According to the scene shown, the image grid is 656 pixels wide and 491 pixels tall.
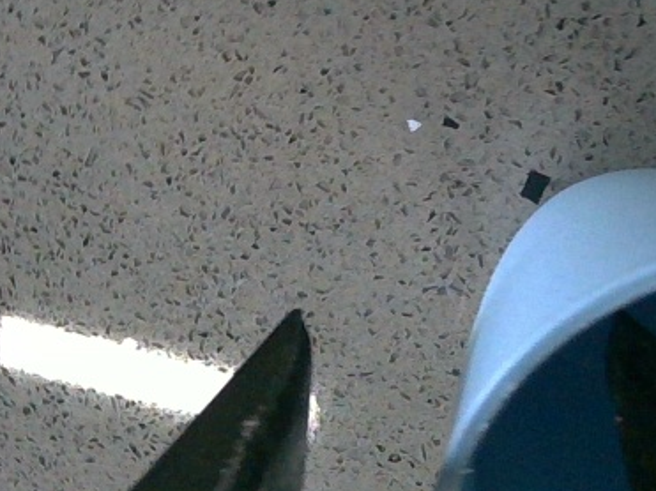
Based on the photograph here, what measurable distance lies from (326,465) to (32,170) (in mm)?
114

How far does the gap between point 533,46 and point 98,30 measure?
111mm

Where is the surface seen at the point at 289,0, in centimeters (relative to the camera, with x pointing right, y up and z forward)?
(-1.0, 6.0, 17.0)

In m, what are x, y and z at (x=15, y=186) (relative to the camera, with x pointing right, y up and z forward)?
(-0.086, 0.017, 0.200)

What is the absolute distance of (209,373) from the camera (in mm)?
202

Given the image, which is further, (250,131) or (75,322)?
(75,322)

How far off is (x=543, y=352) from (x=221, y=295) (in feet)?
0.429

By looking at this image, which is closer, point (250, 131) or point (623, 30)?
point (623, 30)

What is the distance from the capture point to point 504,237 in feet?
0.569

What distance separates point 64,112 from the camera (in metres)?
0.191

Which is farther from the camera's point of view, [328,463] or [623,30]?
[328,463]

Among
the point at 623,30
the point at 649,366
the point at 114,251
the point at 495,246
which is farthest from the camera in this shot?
the point at 114,251

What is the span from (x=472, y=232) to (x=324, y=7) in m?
0.066

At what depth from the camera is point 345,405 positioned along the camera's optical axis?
195 mm

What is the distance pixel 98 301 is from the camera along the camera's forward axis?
0.668 feet

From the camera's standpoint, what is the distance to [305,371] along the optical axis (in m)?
0.098

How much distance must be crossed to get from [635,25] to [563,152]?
0.110 feet

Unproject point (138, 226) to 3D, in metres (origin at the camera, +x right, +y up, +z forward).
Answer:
(-0.051, 0.005, 0.195)

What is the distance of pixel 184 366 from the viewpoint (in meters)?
0.203

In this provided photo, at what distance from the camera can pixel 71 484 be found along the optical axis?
0.221 meters

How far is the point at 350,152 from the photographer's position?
177 millimetres

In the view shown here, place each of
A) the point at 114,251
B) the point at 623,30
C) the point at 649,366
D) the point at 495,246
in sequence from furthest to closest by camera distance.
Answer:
the point at 114,251 → the point at 495,246 → the point at 623,30 → the point at 649,366
